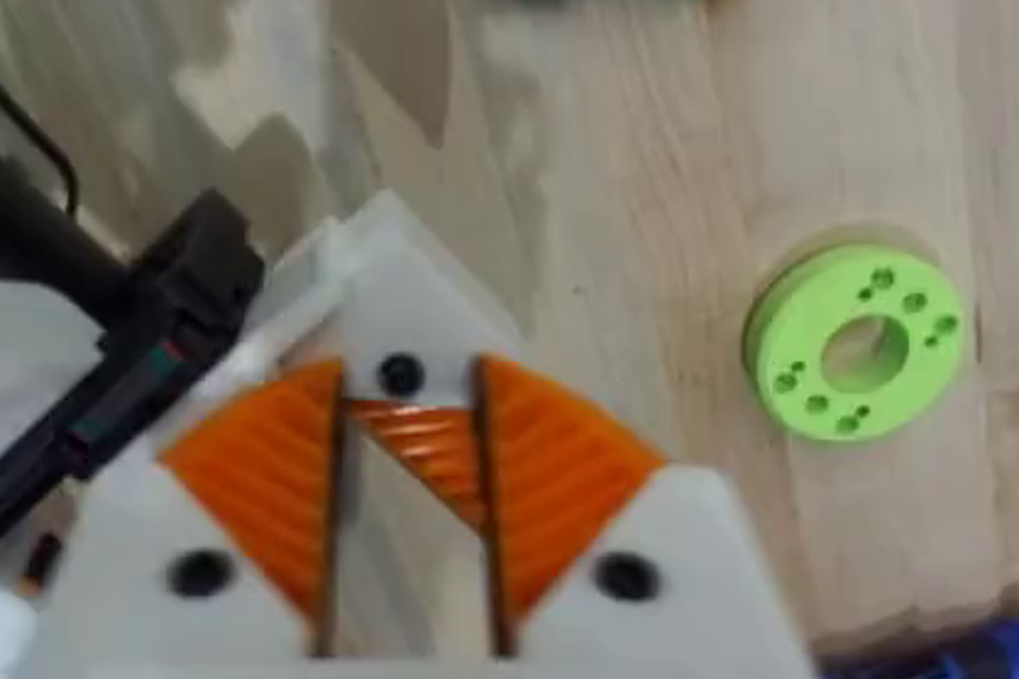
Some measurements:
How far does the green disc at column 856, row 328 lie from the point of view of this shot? Depth: 39.4 cm.
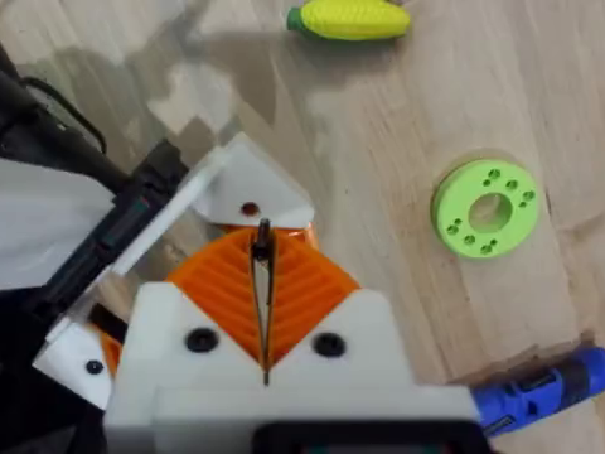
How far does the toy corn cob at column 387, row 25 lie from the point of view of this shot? Depth: 34.3 cm.
